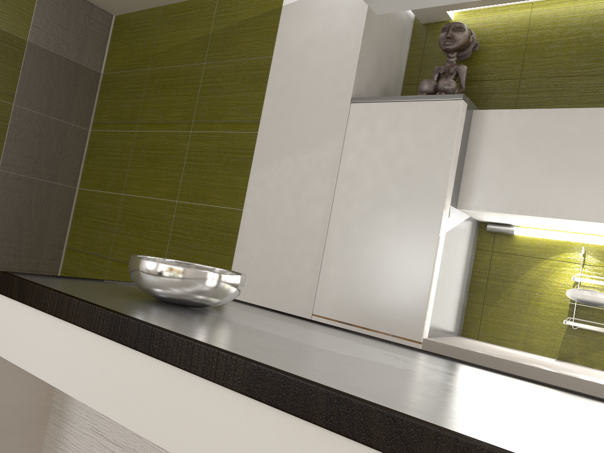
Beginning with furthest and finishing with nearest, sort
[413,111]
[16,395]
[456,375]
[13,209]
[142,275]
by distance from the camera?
[13,209] > [413,111] > [16,395] > [142,275] > [456,375]

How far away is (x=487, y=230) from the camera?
241cm

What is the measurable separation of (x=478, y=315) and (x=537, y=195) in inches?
26.1

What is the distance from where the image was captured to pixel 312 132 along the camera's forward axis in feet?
8.32

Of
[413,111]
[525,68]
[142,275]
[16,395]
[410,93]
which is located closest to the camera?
[142,275]

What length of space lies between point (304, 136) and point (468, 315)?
1155mm

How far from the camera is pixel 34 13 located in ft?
10.7

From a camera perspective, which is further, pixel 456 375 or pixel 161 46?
pixel 161 46

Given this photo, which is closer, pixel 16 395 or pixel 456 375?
pixel 456 375

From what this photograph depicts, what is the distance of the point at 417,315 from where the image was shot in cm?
209

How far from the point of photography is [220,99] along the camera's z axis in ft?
9.67

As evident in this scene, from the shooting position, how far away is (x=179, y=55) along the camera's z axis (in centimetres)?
322

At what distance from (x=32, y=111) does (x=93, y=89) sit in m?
0.47

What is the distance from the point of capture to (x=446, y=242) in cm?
216

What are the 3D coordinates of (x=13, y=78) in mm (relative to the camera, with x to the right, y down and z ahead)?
(-1777, -910, 3220)

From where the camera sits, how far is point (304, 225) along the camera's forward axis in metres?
2.48

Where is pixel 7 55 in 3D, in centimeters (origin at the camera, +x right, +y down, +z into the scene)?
(-179, -104, 318)

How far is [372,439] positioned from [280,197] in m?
1.96

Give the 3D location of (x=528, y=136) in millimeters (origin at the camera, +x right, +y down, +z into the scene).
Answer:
(901, -358, 2083)

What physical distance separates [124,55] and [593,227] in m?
3.04

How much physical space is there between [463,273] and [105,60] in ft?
9.38

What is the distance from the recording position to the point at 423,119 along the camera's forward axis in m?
2.21
